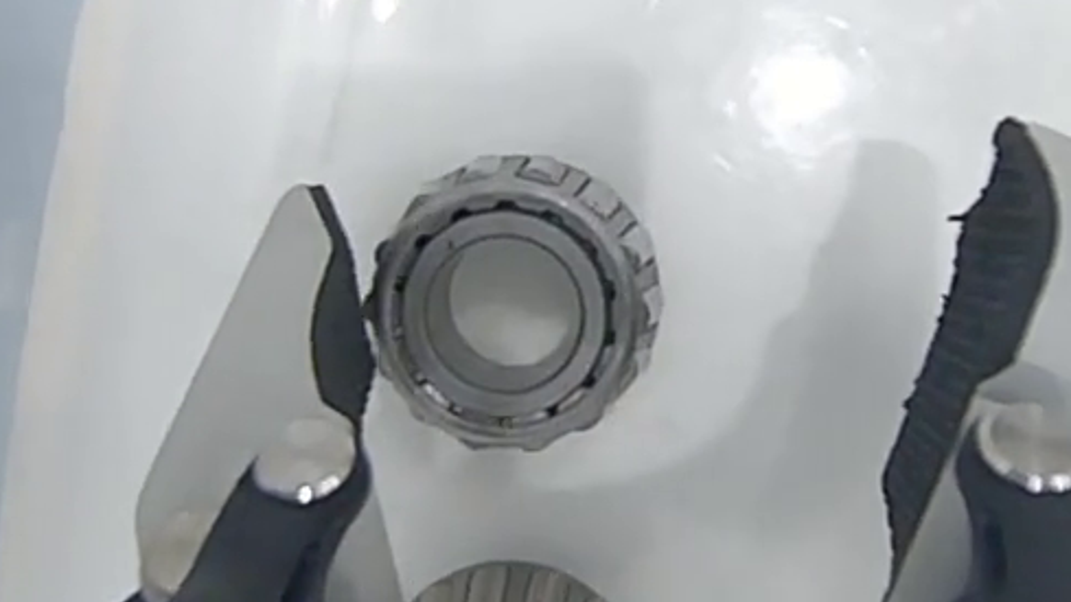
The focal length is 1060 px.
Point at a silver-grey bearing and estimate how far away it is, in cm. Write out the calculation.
Pixel: (517, 281)
Edge pixels: (517, 156), (517, 447)
Size in pixels = 447 - 156 = 291 px
True size: about 3.6 cm
Distance from the camera = focal length * true size / size in pixels = 1060 * 3.6 / 291 = 13.1 cm
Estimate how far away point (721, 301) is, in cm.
14.3
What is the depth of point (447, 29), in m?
0.143
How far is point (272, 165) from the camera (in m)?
0.146
